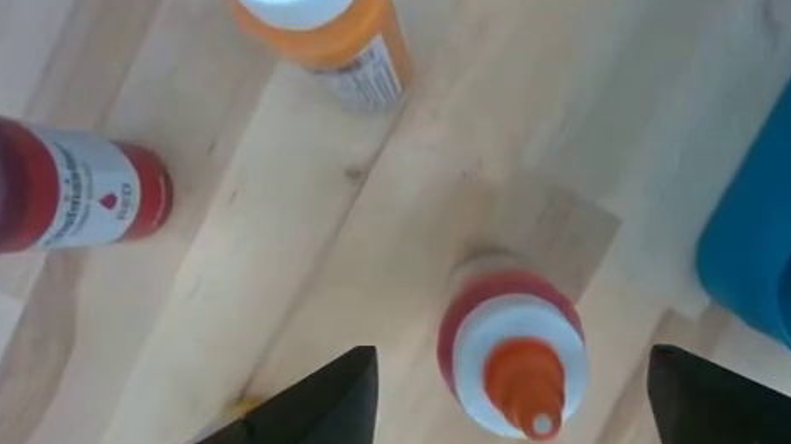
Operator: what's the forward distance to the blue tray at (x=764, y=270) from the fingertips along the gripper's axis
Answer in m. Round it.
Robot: 0.05 m
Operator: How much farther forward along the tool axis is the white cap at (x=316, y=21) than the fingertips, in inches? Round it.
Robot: 1 in
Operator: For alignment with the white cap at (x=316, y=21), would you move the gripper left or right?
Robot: Left
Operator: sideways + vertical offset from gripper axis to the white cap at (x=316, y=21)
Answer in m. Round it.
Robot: Left 0.04 m / up 0.07 m
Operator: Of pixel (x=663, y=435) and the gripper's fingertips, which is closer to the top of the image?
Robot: The gripper's fingertips
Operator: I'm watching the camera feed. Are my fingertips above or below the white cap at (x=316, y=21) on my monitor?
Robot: Below
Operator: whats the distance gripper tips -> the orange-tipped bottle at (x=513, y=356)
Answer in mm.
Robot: 9 mm
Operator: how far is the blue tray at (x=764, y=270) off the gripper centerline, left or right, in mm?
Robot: Right 71 mm
